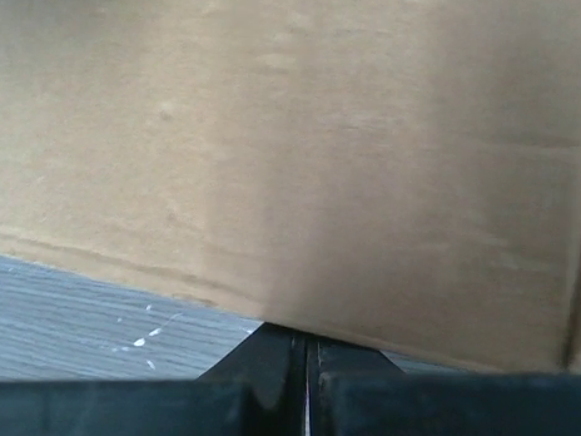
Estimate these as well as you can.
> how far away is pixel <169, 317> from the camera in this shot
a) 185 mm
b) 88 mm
a
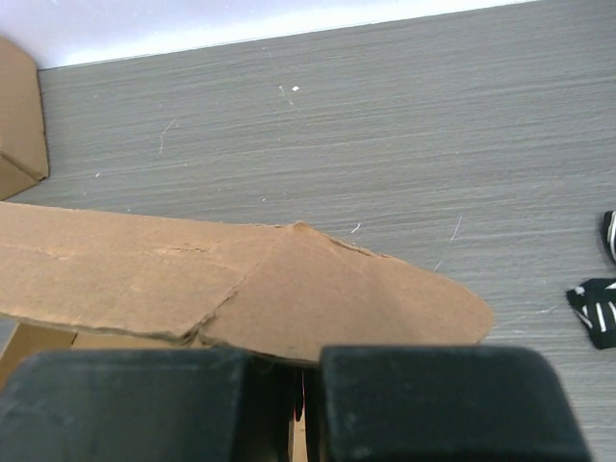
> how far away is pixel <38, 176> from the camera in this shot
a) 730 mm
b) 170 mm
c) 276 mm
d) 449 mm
d
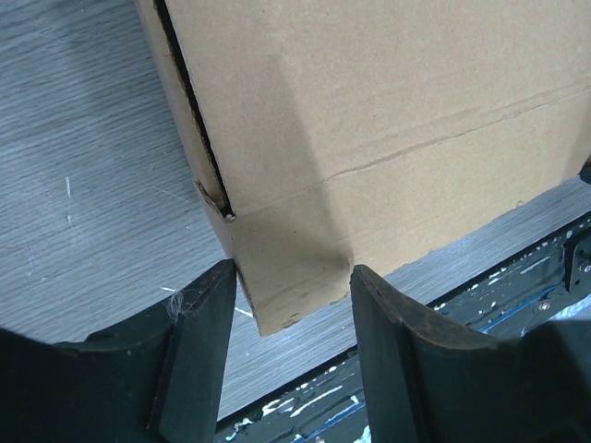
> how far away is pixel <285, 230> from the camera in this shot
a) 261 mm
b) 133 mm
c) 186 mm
b
